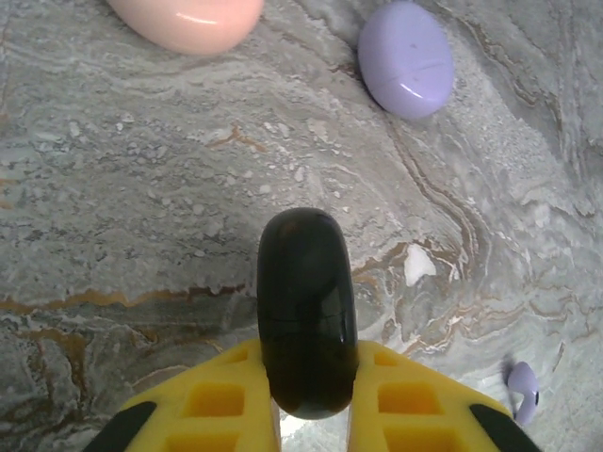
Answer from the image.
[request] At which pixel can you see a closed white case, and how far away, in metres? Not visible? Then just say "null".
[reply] null
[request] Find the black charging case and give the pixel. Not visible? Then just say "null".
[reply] x=306, y=301
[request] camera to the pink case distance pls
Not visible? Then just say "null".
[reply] Approx. 0.101 metres
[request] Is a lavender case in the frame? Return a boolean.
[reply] True
